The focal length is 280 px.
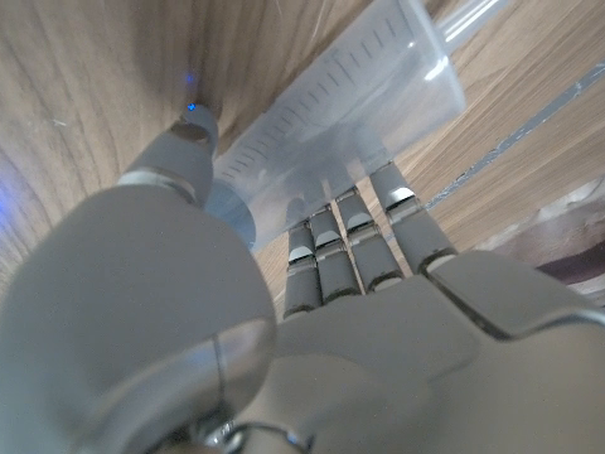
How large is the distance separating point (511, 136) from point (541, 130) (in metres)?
0.03

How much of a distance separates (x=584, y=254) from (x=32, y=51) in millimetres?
539

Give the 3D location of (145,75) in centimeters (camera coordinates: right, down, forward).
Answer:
(-5.9, -5.3, 11.3)

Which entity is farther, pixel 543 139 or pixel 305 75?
pixel 543 139

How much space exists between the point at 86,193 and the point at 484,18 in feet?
0.69

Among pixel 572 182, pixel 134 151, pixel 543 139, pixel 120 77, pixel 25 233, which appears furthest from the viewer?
pixel 572 182

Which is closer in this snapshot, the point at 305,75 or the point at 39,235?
the point at 305,75

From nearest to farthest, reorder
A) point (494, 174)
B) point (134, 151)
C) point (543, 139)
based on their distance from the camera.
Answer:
point (134, 151)
point (543, 139)
point (494, 174)

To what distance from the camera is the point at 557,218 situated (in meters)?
0.39

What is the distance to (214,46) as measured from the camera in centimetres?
10.9

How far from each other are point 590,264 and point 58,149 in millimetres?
537

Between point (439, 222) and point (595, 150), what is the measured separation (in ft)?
0.54

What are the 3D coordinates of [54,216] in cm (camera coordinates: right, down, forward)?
(-13.8, -0.5, 16.8)

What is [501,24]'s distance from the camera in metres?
0.13

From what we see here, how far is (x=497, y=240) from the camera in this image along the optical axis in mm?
462

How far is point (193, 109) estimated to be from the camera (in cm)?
12.2

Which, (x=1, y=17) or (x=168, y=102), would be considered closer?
(x=1, y=17)

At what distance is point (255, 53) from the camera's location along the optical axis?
0.12 metres

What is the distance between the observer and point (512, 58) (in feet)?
0.48

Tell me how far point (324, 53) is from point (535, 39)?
117 mm

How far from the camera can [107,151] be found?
0.14 metres

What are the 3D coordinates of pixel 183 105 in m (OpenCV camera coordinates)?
(-0.051, -0.048, 0.127)

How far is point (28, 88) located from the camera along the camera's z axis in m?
0.11
